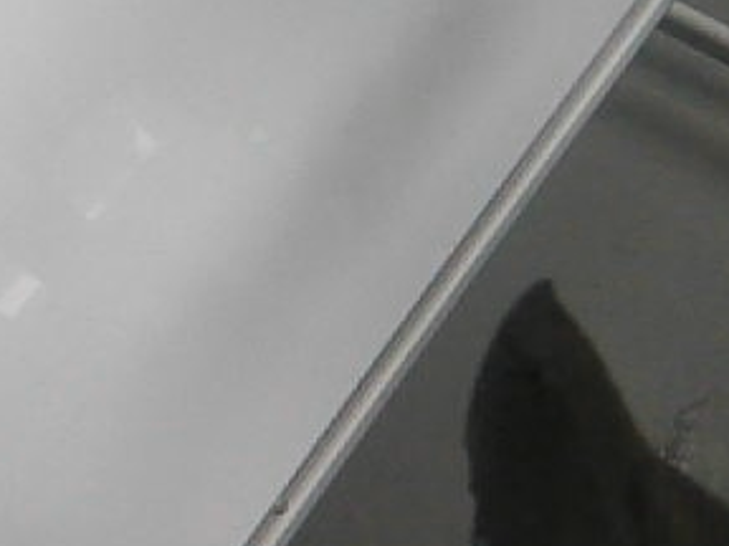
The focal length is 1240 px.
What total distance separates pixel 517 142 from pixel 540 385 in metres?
0.39

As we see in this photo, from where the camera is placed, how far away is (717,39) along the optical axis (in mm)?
1222

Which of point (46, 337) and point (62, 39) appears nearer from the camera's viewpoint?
point (62, 39)

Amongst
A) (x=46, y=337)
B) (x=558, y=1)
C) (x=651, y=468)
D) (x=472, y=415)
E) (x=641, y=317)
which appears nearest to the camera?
(x=651, y=468)

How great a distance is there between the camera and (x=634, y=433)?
10.3 centimetres

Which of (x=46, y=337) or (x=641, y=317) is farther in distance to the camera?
(x=641, y=317)

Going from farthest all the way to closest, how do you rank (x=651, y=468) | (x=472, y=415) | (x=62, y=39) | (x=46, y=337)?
(x=46, y=337) → (x=62, y=39) → (x=472, y=415) → (x=651, y=468)

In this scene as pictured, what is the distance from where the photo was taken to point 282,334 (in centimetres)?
43.2

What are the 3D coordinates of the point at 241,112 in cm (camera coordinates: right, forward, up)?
(-3.8, 39.0, 5.1)

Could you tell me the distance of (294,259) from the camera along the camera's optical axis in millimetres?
425

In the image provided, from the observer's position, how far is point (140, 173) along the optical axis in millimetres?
368

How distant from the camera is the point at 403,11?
42.7 centimetres

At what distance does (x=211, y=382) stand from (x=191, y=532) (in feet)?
0.18

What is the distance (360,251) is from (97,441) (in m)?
0.12

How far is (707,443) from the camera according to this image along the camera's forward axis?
3.904 ft

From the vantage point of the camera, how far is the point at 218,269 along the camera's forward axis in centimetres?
40.2

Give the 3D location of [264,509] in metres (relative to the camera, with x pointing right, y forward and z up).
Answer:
(-0.036, 0.453, -0.084)

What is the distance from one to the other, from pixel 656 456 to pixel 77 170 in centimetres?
27.6

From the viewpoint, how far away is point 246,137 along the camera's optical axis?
1.294 feet

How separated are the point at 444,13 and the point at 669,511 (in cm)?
36.5

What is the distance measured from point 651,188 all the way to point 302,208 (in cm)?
90.1

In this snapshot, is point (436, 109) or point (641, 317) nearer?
point (436, 109)

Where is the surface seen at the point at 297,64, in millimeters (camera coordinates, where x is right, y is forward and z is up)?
(-21, 400, 68)
